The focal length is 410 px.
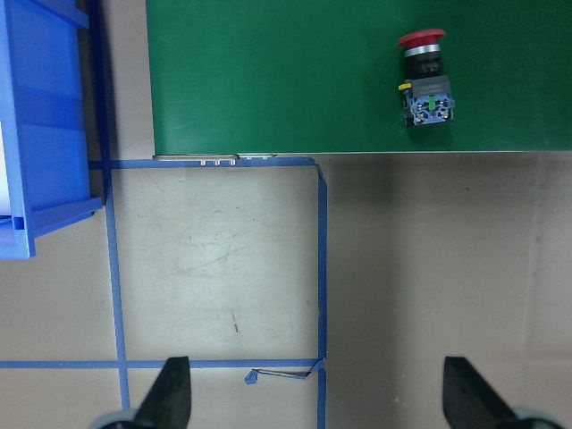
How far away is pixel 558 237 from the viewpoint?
472 millimetres

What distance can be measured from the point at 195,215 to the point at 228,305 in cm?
11.2

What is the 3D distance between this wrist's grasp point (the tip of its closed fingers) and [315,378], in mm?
369

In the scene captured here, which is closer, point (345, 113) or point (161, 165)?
point (345, 113)

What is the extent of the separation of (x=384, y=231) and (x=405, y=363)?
165 mm

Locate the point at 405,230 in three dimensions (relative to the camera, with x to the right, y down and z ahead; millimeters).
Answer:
(133, 16, 471)

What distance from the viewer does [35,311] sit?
1.605 feet

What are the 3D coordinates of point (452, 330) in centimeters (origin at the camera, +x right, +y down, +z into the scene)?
(19.4, 13.5, 49.1)

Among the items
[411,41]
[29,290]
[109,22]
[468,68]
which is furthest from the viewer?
[29,290]

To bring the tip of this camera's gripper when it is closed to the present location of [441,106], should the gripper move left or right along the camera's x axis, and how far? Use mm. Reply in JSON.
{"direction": "right", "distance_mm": 117}

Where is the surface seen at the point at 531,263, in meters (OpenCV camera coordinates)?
(0.280, 0.054, 0.477)

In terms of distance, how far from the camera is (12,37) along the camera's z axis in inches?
12.45

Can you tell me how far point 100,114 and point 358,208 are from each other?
11.90 inches

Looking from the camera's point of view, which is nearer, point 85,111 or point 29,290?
point 85,111

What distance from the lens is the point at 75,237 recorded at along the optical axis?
1.557 feet

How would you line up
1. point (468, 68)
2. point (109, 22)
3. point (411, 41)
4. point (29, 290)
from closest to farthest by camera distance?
point (411, 41) → point (468, 68) → point (109, 22) → point (29, 290)

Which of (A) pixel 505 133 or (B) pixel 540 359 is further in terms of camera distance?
(B) pixel 540 359

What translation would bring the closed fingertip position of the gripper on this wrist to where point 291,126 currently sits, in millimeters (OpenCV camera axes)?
(-9, -141, 226)

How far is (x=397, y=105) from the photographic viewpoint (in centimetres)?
38.3

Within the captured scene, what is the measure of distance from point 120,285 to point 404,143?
35.3 cm

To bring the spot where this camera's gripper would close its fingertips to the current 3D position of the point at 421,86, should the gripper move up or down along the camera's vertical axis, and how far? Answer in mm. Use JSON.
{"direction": "up", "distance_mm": 167}

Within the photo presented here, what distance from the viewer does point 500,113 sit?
0.383 metres

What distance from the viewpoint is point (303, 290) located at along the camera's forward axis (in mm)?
484

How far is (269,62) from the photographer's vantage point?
37.8 cm

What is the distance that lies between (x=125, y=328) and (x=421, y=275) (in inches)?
13.92

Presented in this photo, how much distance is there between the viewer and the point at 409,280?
0.481m

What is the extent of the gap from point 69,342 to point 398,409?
0.406 metres
